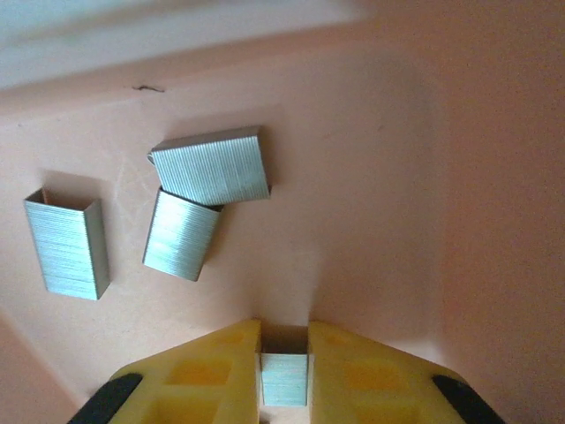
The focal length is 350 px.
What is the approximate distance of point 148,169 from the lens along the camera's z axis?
70 mm

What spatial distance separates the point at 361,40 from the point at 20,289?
0.333 ft

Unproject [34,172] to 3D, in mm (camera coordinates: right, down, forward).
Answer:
(-52, -8, 72)

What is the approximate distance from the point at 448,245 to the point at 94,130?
76mm

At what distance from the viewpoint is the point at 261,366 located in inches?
3.66

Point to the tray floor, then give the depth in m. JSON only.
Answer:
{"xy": [371, 195], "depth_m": 0.070}

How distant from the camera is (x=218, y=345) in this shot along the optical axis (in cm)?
7.4

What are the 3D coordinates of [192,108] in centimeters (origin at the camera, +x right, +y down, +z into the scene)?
(-1.6, -1.9, 6.3)

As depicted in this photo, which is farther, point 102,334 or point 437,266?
point 102,334

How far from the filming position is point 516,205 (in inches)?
2.62

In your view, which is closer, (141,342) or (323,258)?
(323,258)

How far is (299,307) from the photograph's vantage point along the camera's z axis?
0.087 m

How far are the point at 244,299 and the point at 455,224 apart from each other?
0.169 feet

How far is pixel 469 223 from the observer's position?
7.0 centimetres

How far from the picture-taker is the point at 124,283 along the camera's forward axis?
8.7cm

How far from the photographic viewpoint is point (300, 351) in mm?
95

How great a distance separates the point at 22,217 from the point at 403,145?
3.31 inches
